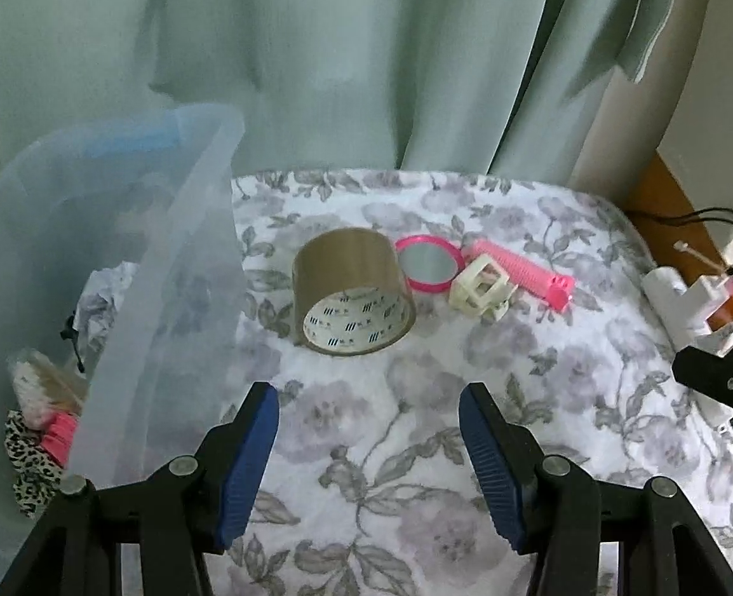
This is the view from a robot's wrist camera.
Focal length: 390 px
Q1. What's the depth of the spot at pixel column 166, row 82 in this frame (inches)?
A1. 13.4 in

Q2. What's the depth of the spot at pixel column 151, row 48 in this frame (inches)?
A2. 11.6 in

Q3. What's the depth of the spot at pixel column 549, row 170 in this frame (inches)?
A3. 17.5 in

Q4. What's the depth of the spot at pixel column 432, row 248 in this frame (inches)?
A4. 14.8 in

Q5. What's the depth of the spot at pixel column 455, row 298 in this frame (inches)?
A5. 12.7 in

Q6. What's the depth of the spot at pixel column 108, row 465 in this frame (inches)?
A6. 3.6 in

